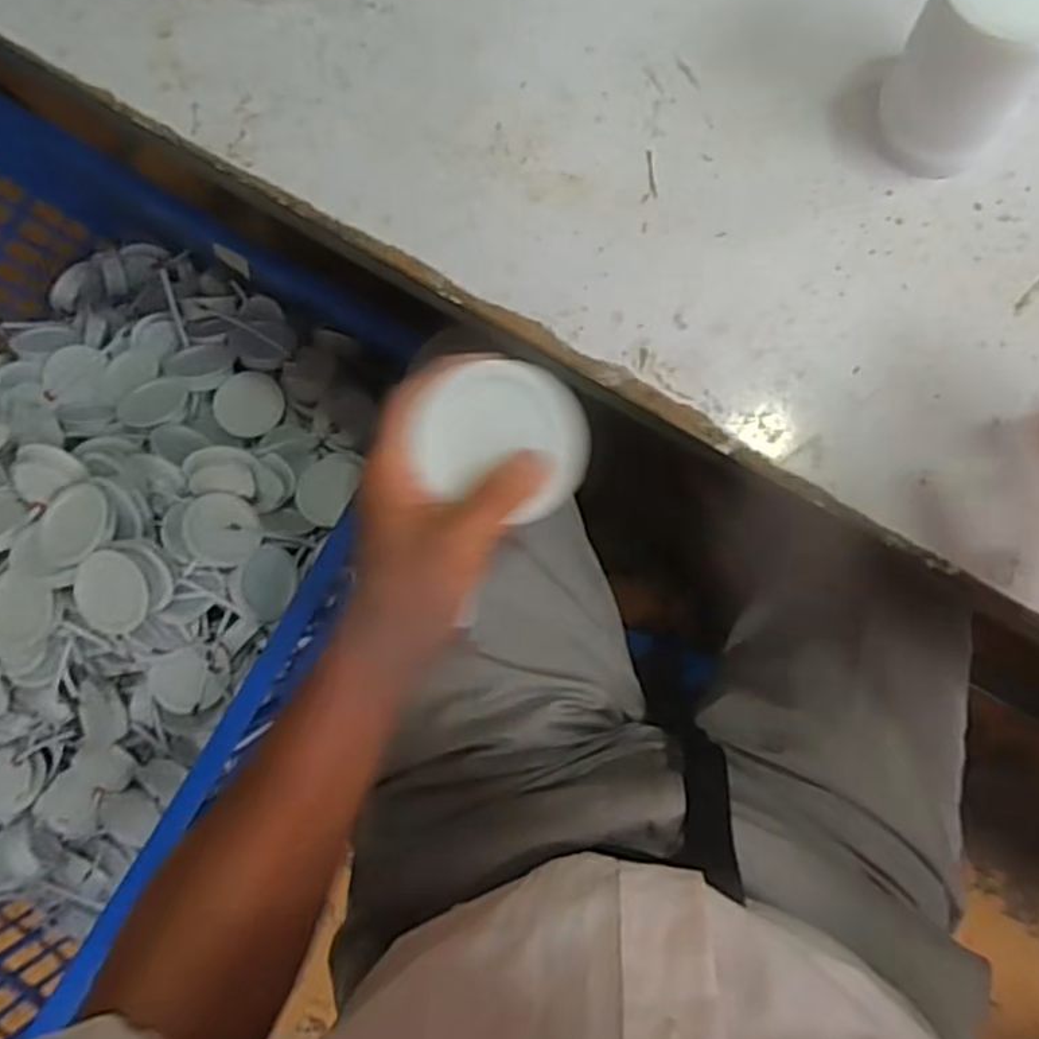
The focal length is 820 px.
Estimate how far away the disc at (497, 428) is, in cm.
37.0
